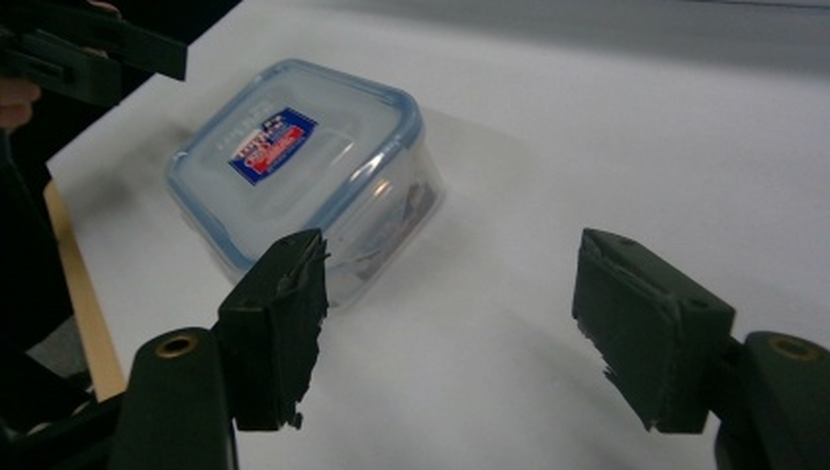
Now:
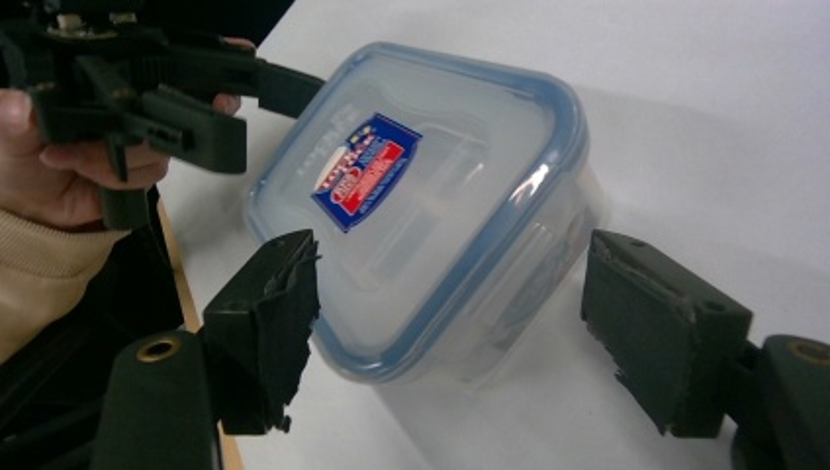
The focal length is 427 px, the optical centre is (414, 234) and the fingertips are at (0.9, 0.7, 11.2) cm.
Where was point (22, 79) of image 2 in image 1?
out of view
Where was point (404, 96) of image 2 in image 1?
[308, 97]
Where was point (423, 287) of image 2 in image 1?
[306, 216]
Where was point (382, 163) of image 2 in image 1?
[287, 140]
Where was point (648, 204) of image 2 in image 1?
[470, 189]
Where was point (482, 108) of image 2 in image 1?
[359, 108]
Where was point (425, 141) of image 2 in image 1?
[319, 127]
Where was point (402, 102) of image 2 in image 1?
[306, 101]
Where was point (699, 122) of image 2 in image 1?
[504, 140]
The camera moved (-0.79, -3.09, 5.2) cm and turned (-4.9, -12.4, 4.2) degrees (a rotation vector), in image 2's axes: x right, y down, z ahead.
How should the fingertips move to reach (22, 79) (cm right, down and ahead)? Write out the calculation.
In image 1: out of view, so can't triangulate
Estimated depth ≈ 16.7 cm
Right of the camera = (x - centre x) · depth / focal length = (22 - 414) · 16.7 / 427 = -15.3 cm
Down from the camera = (y - centre y) · depth / focal length = (79 - 234) · 16.7 / 427 = -6.1 cm
From the fingertips = (right, down, depth) - fingertips = (-15.3, -6.1, 16.7) - (0.9, 0.7, 11.2) = (-16.2, -6.8, 5.5) cm
Between the fingers? no
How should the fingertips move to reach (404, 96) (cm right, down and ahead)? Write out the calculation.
In image 1: (308, 97)
Lens distortion: small
Corrected for the turn = (308, 97) rotated by (4.9, 12.4, -4.2) degrees = (390, 65)
Parallax in y = 65 - 96 = -31 px
Pixels from centre = 65 - 234 = -169 px
Depth = (focal length · move down - pixels from centre · move ahead) / parallax = (427 · (-3.09) - (-169) · 5.2) / (-31) = (-1319.43 - (-878.8)) / (-31) = -440.63 / (-31) = 14.2 cm
Right of the camera = (x - centre x) · depth / focal length = (404 - 414) · 14.2 / 427 = -0.3 cm
Down from the camera = (y - centre y) · depth / focal length = (96 - 234) · 14.2 / 427 = -4.6 cm
From the fingertips = (right, down, depth) - fingertips = (-0.3, -4.6, 14.2) - (0.9, 0.7, 11.2) = (-1.2, -5.3, 3.0) cm
Between the fingers? no
